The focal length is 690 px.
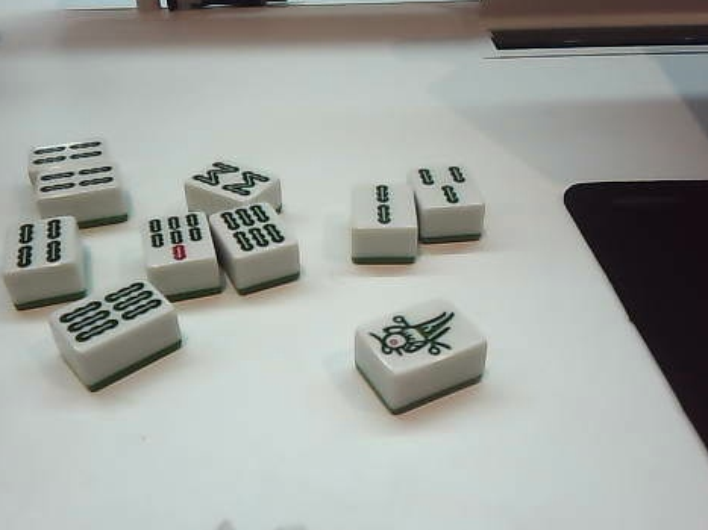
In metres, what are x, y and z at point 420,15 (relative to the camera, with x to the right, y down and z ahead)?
(0.062, -0.235, 0.664)

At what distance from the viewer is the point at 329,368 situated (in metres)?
0.285

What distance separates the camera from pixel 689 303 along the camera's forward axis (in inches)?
12.46

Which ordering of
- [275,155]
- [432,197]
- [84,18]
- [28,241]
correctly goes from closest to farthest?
[28,241] → [432,197] → [275,155] → [84,18]

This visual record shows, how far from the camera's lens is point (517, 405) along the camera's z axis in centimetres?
26.9

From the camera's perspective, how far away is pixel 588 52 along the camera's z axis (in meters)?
0.581

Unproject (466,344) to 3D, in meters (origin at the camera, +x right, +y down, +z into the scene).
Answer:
(0.043, 0.031, 0.266)

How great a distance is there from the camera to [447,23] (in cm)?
64.3

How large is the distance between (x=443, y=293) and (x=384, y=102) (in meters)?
0.222

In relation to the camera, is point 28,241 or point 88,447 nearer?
point 88,447

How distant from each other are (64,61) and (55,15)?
13.2cm

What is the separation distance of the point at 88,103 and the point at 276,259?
0.272 metres

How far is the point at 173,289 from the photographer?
0.317 metres

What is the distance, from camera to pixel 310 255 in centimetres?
35.1

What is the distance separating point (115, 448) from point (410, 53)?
0.437 m

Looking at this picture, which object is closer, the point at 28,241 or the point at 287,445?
the point at 287,445

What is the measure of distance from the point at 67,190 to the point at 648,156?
34.0 centimetres

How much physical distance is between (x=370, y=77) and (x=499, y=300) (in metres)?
0.280

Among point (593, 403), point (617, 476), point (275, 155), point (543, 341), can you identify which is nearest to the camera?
point (617, 476)

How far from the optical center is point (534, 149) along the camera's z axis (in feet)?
1.460

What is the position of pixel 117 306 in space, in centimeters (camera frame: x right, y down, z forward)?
(-9.9, 1.7, 28.3)

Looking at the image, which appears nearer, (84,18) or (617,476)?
(617,476)

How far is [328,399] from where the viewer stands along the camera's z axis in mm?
271
